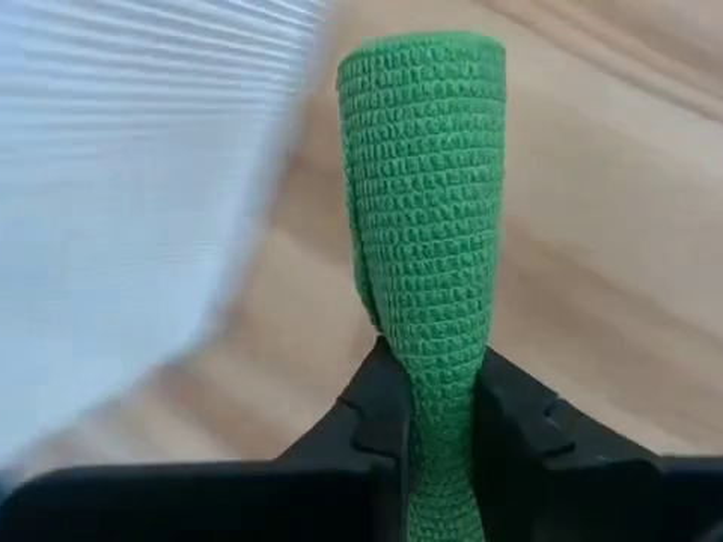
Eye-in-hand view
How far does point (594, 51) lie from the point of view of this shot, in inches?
~5.1 inches.
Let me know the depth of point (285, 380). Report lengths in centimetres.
~22.0 centimetres.
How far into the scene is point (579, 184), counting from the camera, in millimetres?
~140 millimetres.
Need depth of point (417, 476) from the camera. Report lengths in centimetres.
~8.8 centimetres.
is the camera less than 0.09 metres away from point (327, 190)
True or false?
False.
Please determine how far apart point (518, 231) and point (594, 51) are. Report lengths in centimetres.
~5.4 centimetres.
